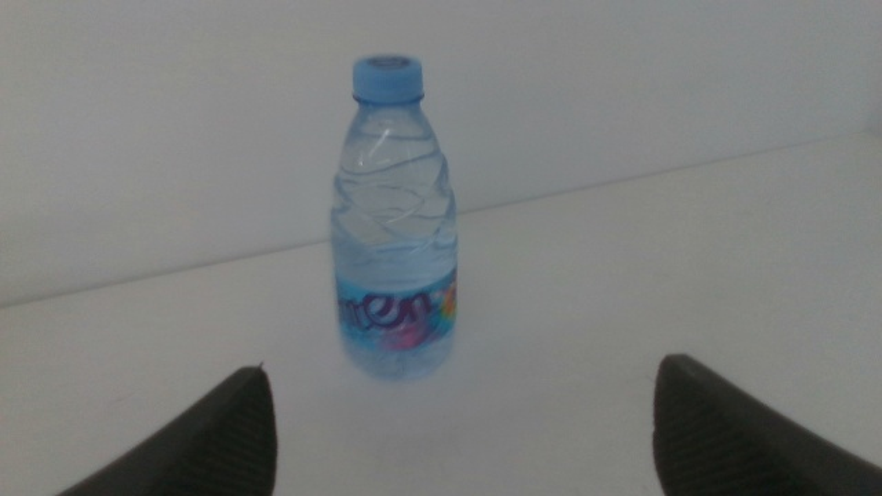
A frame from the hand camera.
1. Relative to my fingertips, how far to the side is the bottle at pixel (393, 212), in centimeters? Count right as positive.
-2.6
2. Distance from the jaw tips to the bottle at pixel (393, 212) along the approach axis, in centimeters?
17.6
